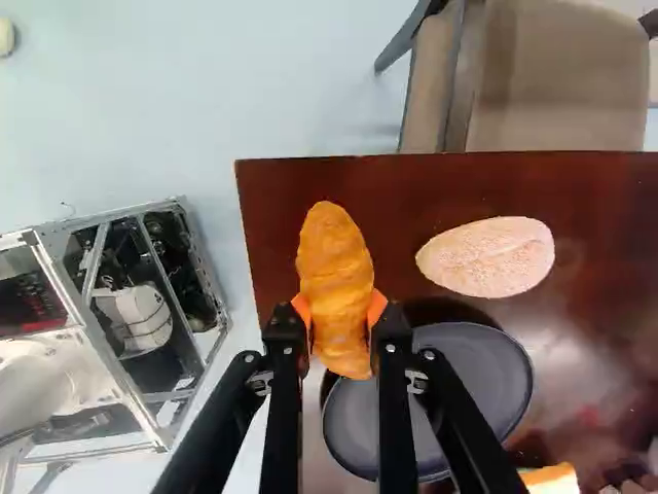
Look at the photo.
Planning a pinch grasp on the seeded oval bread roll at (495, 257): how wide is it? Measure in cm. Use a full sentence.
Side to side, the width of the seeded oval bread roll at (495, 257) is about 6.1 centimetres.
